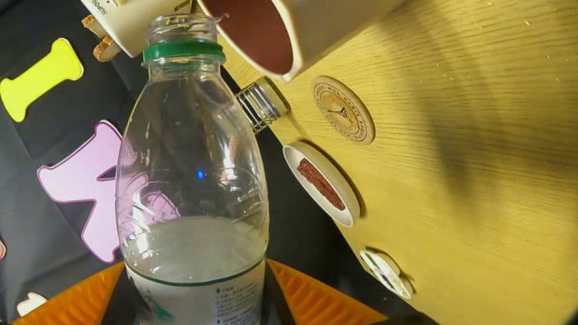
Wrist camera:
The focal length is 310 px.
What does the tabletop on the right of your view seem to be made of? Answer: Light-coloured wood
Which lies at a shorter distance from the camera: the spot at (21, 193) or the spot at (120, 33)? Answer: The spot at (120, 33) is closer.
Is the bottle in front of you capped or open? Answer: The bottle is open, with no cap over its mouth.
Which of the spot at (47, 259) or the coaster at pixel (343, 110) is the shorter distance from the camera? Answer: It looks like the coaster at pixel (343, 110) is nearer.
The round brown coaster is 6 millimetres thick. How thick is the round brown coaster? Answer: The round brown coaster is 6 millimetres thick.
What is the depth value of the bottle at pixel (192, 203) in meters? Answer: Roughly 0.097 metres.
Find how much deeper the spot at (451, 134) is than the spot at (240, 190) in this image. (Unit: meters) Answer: Around 0.148 metres deeper.
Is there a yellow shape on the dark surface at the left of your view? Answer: Yes, there is.
